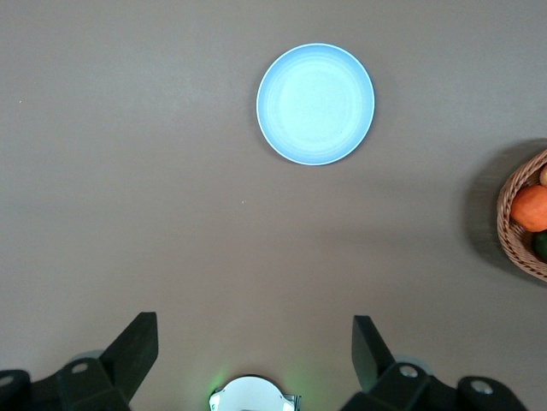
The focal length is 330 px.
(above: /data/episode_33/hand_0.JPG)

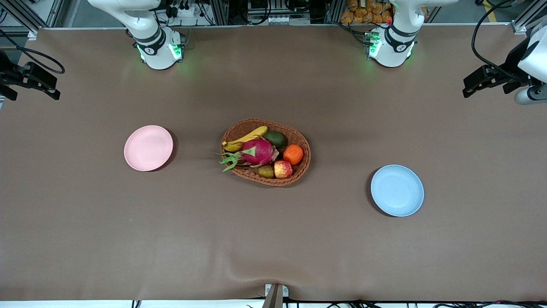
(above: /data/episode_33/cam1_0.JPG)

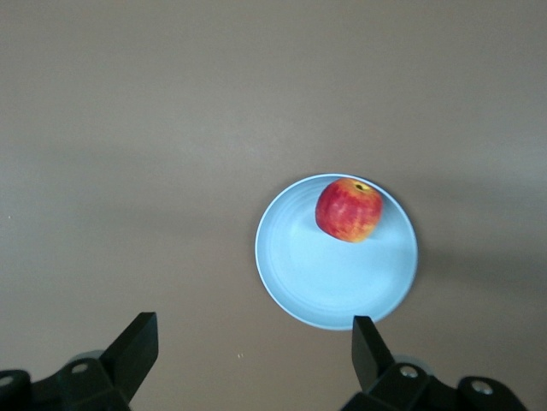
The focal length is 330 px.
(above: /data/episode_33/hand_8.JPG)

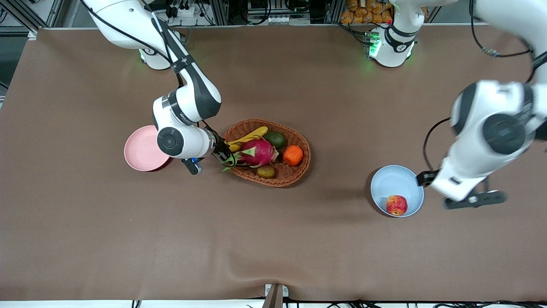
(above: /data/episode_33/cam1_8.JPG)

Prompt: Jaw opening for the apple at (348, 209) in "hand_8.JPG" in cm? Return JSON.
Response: {"value_cm": 6.9}

